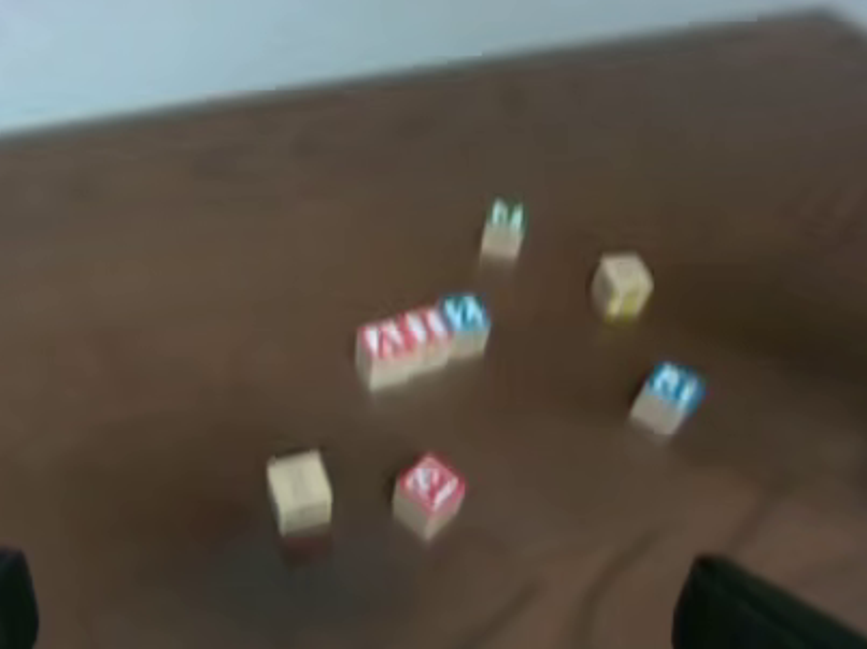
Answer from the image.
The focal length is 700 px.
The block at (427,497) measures 41 millimeters across.
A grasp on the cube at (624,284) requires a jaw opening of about 42 millimeters.
